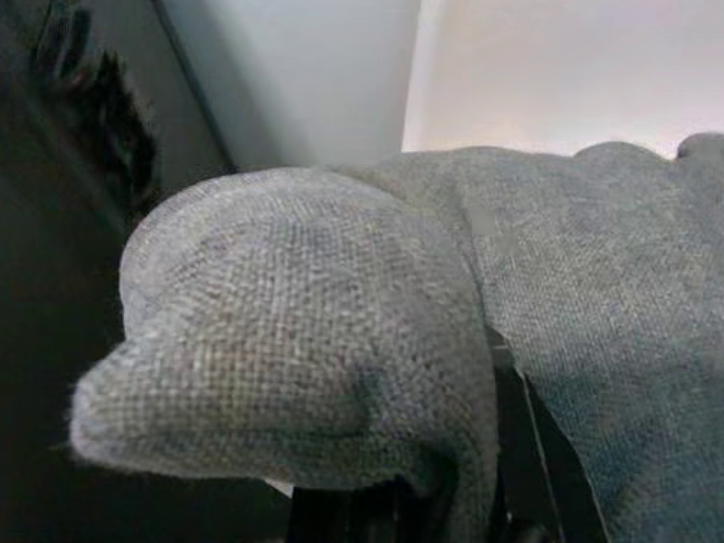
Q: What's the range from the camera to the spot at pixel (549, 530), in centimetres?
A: 6.2cm
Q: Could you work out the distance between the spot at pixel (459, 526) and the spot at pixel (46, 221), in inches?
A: 11.4in
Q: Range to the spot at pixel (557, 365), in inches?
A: 3.6in
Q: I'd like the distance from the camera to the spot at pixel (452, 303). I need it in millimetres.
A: 69mm
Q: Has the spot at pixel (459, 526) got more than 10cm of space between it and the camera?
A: No
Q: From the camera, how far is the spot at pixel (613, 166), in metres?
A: 0.138m
